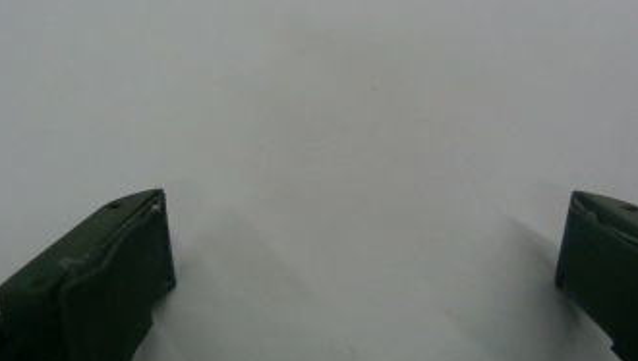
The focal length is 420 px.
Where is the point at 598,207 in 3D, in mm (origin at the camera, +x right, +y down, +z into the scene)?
(53, 5, 78)

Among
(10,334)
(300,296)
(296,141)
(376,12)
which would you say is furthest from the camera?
(376,12)

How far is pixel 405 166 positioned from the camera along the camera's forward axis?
0.115 meters

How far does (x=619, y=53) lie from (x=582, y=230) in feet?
0.296

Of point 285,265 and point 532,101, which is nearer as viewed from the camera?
point 285,265

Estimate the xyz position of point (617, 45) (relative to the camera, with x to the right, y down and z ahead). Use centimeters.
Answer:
(9.9, -4.5, 13.7)

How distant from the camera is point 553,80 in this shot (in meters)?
0.129

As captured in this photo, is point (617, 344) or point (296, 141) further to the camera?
point (296, 141)

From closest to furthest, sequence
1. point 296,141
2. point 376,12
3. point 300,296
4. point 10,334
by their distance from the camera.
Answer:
point 10,334 < point 300,296 < point 296,141 < point 376,12

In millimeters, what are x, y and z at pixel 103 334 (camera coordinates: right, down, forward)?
(-32, 23, 63)

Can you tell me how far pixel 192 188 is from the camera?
0.370 feet

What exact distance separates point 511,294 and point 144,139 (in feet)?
0.345

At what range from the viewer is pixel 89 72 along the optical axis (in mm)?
132

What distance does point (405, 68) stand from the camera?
0.131 meters

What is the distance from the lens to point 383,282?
0.329ft

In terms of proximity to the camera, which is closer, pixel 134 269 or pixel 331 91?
pixel 134 269

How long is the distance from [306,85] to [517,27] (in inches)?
2.96

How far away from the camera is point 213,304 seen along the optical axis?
0.322ft

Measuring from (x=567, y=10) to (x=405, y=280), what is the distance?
0.115m

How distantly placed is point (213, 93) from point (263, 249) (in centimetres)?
5.2

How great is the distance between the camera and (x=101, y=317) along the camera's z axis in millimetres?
63

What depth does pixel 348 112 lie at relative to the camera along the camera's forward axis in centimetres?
12.4
